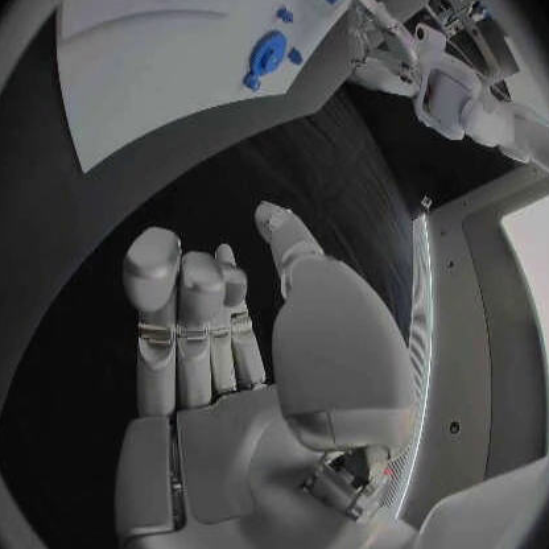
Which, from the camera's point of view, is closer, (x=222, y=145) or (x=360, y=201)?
(x=222, y=145)

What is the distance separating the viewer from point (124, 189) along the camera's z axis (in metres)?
0.183

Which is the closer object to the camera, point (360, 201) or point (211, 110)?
point (211, 110)

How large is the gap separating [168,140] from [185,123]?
3.0 centimetres

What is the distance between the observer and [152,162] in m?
0.200

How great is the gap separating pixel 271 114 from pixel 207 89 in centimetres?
27.3

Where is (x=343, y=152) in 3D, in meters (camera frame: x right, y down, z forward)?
(0.650, -0.914, 1.459)

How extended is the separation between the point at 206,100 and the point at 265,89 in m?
0.140

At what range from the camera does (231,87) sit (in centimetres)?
20.0

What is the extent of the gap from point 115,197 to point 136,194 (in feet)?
0.138

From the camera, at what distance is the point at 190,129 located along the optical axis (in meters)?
0.216

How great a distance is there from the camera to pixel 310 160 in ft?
3.742

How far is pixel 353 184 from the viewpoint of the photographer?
1.434m

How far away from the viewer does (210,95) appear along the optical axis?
18.3cm

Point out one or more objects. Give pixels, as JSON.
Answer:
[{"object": "board", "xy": [139, 75]}]

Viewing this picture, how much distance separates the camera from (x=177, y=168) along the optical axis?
0.868ft

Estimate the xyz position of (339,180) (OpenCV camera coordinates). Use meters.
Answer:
(0.525, -0.607, 1.309)
